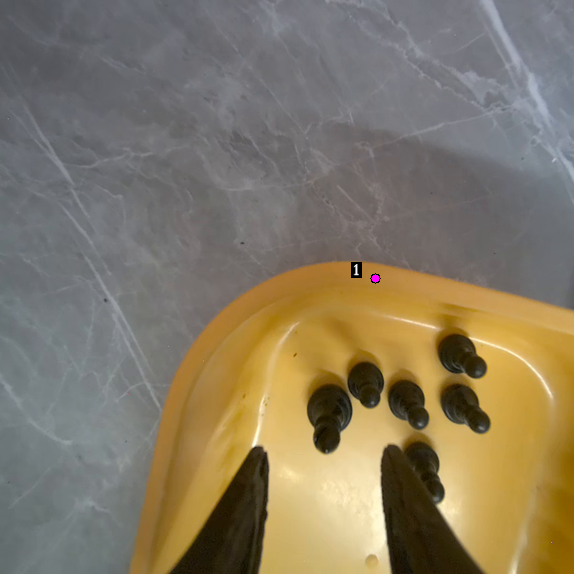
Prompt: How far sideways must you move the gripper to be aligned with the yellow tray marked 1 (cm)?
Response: 1.3 to the right

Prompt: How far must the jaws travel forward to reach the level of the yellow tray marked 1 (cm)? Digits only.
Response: 1.0

